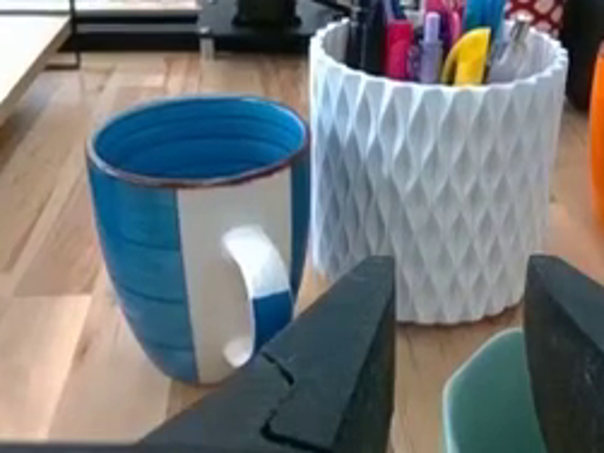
Prompt: Can you estimate how far the point at (386,8) is from the point at (1,99)? I need it in mm. Number only.
Response: 289

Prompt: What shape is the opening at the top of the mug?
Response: Round

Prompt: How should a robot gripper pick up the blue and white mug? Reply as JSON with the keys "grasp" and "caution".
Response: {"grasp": "Close the fingers gently around the handle or across the rim and wall", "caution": "Keep it upright and avoid squeezing hard, as it may be breakable"}

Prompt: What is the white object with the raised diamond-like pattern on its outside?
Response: It is a holder filled with pens and other writing tools.

